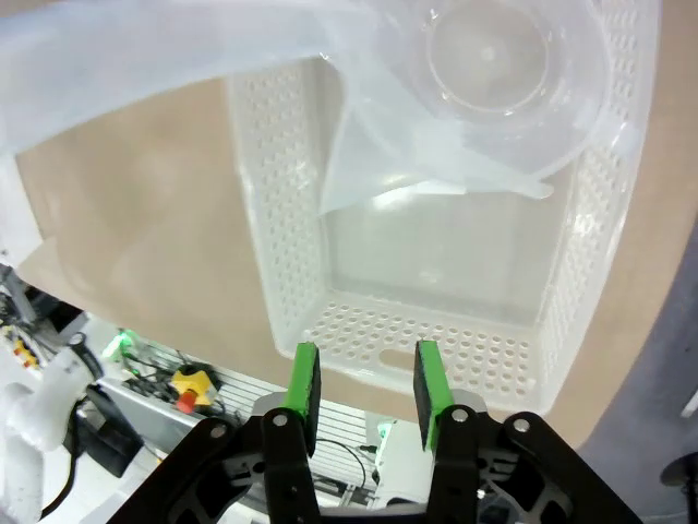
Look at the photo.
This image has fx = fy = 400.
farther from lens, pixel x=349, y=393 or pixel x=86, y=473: pixel x=86, y=473
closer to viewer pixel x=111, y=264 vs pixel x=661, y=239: pixel x=661, y=239
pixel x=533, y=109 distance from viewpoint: 219 mm
